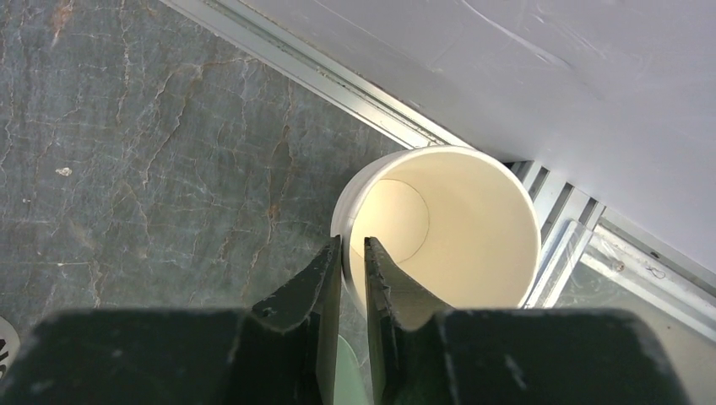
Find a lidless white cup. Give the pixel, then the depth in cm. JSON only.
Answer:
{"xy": [447, 228], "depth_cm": 22.1}

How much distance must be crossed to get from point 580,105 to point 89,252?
356 mm

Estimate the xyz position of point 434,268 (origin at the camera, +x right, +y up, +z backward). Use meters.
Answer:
(0.048, -0.039, -0.222)

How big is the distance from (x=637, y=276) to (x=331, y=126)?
1.080 ft

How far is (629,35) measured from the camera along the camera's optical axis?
147mm

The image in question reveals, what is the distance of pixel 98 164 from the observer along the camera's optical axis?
0.277m

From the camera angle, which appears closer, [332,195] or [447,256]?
[447,256]

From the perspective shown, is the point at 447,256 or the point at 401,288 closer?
the point at 401,288

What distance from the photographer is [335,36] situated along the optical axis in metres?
0.281

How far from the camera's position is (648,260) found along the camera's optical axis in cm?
35.6

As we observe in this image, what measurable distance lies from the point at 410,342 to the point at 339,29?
0.269 m

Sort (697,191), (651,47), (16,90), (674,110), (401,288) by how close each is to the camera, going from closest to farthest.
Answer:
(401,288) < (651,47) < (674,110) < (697,191) < (16,90)

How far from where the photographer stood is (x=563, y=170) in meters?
0.315

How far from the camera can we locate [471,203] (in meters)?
0.195

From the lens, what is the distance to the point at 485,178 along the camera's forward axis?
0.566 ft

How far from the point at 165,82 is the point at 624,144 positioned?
325 millimetres

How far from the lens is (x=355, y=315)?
12.42 inches

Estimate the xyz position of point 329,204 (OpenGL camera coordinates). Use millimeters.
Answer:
(-22, -1, -306)
